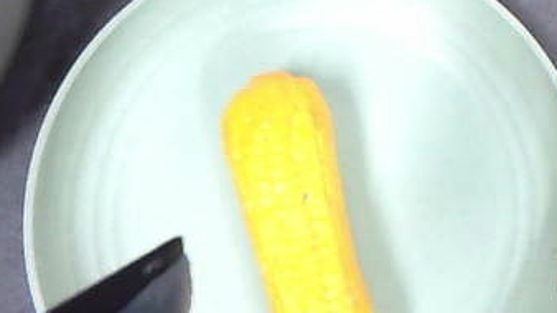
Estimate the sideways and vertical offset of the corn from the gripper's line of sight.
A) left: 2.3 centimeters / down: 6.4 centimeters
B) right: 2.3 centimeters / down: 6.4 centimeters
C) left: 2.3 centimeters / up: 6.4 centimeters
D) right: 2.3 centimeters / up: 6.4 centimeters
A

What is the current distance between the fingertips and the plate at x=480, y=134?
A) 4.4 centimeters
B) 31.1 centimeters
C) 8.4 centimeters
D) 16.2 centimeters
D

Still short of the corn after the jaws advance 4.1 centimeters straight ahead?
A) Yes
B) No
A

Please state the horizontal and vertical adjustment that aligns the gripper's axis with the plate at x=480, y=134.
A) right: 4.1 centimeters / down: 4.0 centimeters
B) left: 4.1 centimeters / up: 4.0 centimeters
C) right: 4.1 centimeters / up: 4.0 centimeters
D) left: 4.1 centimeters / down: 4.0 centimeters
A

